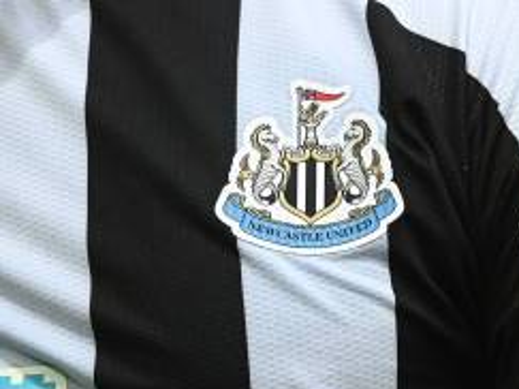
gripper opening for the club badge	0.07 m
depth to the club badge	1.56 m
